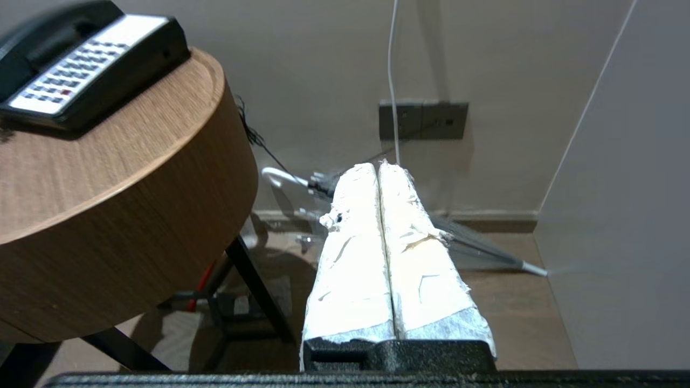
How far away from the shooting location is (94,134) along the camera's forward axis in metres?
0.377

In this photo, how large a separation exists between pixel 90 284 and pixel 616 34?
31.07 inches

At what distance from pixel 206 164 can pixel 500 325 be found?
0.712 meters

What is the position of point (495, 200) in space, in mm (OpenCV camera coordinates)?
(380, 6, 863)

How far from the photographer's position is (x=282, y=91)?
0.679 metres

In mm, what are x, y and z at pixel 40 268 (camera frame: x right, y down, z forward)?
(-256, 59, 291)

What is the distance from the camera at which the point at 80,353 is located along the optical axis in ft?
2.691

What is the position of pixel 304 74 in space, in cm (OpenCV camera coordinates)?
(-7.4, -23.1, 64.7)

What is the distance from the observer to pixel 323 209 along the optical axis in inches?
35.81

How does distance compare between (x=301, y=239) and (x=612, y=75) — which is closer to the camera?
(x=612, y=75)

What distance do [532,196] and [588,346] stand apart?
34.4 centimetres

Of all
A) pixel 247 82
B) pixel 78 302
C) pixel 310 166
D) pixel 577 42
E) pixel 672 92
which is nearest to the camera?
pixel 78 302

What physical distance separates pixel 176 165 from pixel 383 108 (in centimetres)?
45.0

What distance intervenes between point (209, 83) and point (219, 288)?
60.7 cm

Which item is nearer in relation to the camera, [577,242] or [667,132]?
[667,132]

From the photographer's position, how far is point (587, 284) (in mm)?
652

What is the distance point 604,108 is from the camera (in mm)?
586

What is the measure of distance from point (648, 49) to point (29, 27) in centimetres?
80.5

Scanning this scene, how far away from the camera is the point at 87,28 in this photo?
1.491 ft

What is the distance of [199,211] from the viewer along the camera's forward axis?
1.223 feet

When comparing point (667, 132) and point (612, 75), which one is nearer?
point (667, 132)

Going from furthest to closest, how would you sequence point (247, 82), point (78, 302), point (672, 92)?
1. point (247, 82)
2. point (672, 92)
3. point (78, 302)

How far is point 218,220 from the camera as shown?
406 mm
